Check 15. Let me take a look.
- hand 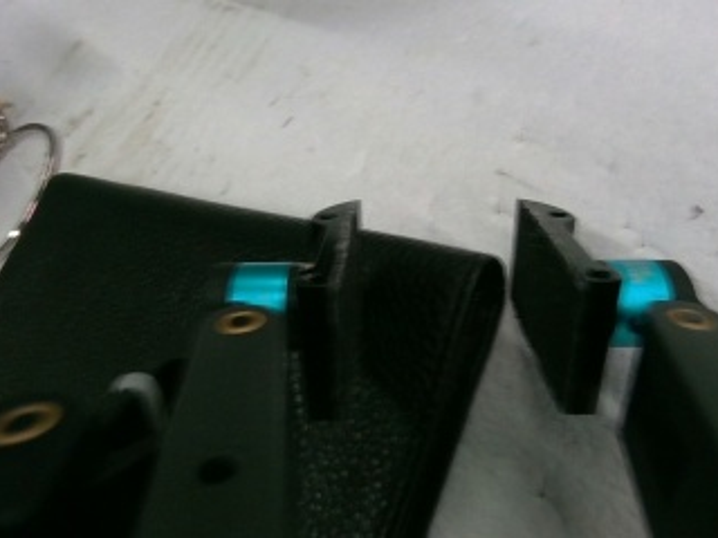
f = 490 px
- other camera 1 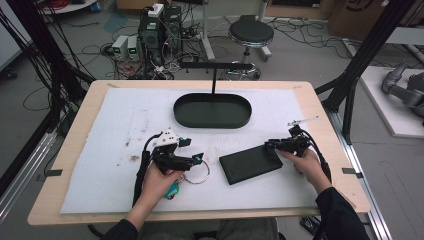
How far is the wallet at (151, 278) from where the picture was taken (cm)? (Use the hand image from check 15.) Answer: 13.7 cm.
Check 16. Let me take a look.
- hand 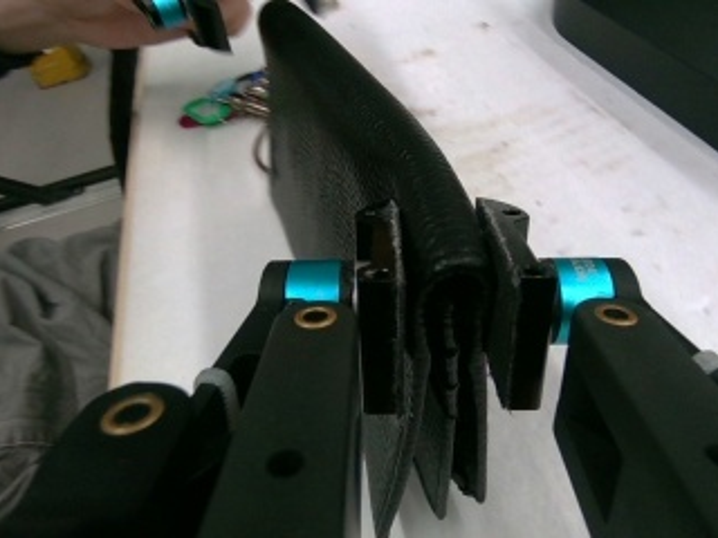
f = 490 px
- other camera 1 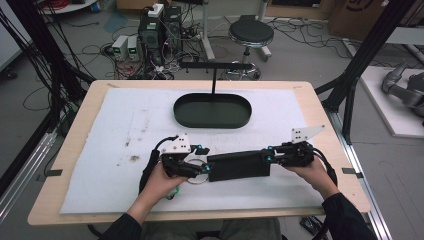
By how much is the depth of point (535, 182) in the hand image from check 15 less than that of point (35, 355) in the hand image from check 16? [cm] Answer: 23.1 cm.
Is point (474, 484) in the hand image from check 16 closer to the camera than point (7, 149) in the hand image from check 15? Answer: Yes.
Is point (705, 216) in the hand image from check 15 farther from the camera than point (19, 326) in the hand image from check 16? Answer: No.
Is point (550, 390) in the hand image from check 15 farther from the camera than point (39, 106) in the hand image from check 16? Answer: No.
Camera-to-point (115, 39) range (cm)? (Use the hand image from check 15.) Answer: 27.6 cm.
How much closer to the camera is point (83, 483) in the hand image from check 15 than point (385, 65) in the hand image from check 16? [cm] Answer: 28.4 cm.
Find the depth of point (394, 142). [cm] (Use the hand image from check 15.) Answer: 14.5 cm.
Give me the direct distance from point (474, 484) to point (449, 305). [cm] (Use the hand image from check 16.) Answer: 4.7 cm.
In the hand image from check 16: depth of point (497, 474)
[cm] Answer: 14.9 cm.
